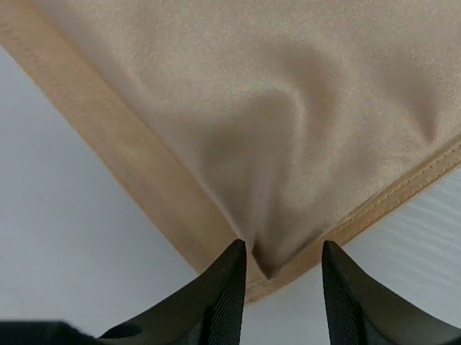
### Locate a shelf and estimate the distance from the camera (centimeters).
I don't see any shelf in this image.

### Point to a napkin, then give the depth in centimeters.
(302, 71), 15.2 centimeters

